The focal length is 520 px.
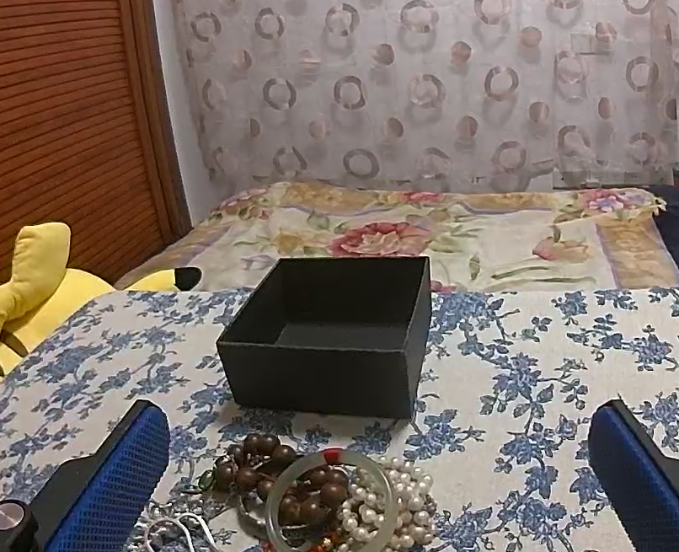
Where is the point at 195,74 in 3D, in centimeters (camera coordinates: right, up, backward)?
(-70.2, 95.0, -228.6)

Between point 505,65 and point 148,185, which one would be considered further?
point 505,65

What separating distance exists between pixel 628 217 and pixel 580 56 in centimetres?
100.8

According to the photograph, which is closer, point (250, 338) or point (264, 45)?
point (250, 338)

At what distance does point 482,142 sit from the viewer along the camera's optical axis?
211.7 cm

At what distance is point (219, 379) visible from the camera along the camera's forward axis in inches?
15.72

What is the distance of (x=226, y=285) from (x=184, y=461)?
0.820 metres

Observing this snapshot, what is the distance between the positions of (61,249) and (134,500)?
0.796m

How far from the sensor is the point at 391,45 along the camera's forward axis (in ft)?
6.653

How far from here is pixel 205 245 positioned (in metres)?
1.335

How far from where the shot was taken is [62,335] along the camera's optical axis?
49.3 cm

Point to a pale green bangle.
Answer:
(330, 507)

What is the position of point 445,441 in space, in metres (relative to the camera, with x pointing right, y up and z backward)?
(0.064, -0.103, -0.307)

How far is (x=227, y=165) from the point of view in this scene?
8.041 feet

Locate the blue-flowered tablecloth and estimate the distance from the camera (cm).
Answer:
[550,453], 27.9 cm

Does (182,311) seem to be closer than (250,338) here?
No

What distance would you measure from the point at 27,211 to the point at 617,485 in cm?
118.3

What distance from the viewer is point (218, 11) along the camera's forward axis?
211.7cm

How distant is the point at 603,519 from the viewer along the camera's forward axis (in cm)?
22.8
